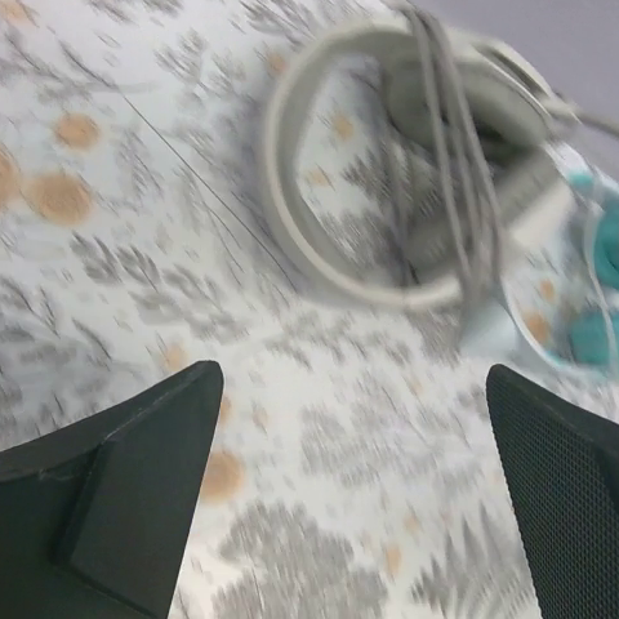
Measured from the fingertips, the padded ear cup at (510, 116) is 23.3 centimeters away.
